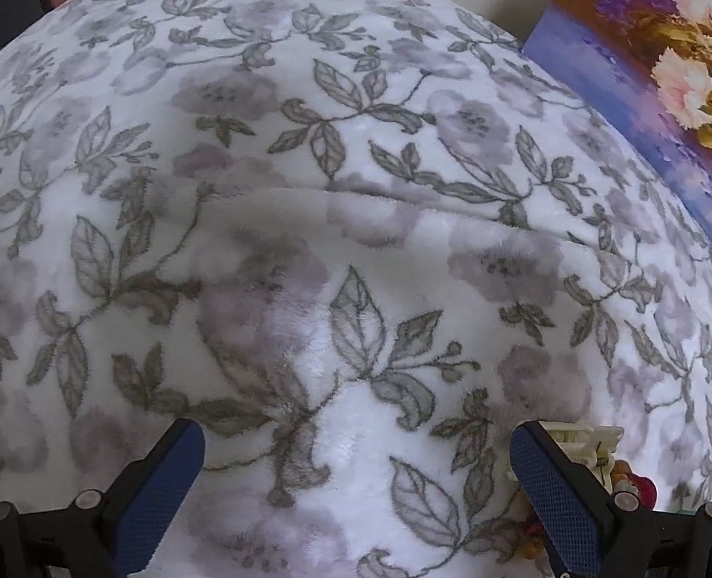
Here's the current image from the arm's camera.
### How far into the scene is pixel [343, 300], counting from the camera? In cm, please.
17.4 cm.

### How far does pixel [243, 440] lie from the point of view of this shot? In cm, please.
14.6 cm.

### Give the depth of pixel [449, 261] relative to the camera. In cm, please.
19.2 cm.

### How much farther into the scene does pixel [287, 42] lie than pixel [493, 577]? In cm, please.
9.5 cm.

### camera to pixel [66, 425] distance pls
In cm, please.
12.9 cm.

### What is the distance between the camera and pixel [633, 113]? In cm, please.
25.7 cm.

